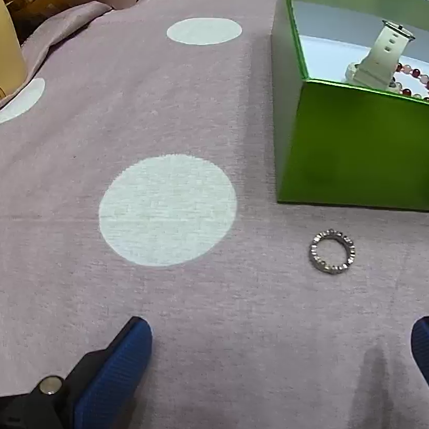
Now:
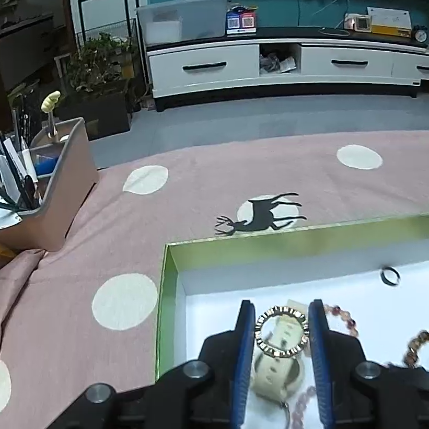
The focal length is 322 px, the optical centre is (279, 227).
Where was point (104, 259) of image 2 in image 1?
[181, 11]
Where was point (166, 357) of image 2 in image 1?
[284, 12]
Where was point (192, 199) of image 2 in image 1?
out of view
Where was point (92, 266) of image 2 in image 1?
[167, 14]
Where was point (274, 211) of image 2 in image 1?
hidden
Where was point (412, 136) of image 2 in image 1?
out of view
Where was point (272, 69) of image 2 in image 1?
out of view
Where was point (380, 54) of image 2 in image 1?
out of view
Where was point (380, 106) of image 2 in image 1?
hidden
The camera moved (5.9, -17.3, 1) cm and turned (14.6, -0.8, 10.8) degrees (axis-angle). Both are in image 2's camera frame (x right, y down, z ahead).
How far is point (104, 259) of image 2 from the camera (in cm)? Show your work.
Same point in image 1: (181, 11)
Lens distortion: too large to triangulate
Depth by eye ≈ 32.5 cm
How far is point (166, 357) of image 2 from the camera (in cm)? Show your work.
Same point in image 1: (284, 12)
Lens distortion: too large to triangulate
Depth by eye ≈ 19.0 cm
